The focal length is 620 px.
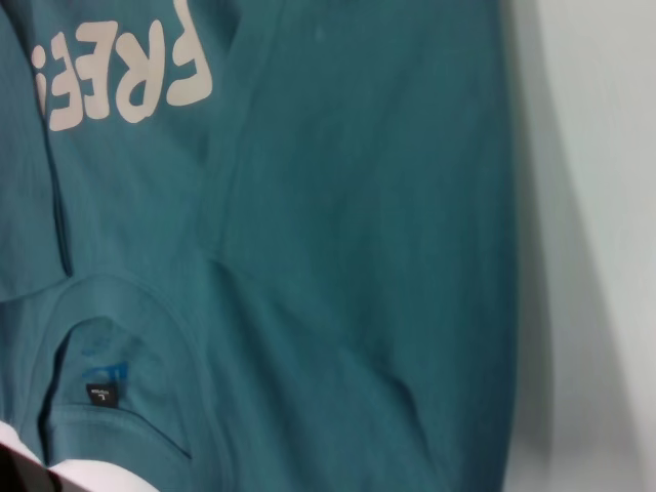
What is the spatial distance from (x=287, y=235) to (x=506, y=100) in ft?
0.34

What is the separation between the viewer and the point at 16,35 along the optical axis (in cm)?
40.2

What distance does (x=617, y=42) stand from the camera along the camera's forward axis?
0.611ft

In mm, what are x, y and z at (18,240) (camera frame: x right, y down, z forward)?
(-209, -6, 416)

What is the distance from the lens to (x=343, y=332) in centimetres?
25.2

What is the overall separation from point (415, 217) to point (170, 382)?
6.70 inches

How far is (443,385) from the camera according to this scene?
0.762 ft

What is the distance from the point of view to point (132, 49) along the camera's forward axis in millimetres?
325

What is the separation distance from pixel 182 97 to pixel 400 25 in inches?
4.91

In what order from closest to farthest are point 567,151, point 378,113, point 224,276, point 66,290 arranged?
point 567,151, point 378,113, point 224,276, point 66,290

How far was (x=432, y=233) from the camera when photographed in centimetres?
22.8

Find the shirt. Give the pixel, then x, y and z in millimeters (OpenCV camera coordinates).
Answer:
(360,205), at (10, -17, 242)

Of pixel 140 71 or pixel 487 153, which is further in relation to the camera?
pixel 140 71

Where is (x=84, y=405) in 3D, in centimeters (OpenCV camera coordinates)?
(-15.0, 9.4, 37.7)

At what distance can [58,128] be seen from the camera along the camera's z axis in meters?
0.38

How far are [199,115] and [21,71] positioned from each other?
0.18 meters

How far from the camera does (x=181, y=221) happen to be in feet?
1.03

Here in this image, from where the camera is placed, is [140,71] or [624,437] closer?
[624,437]
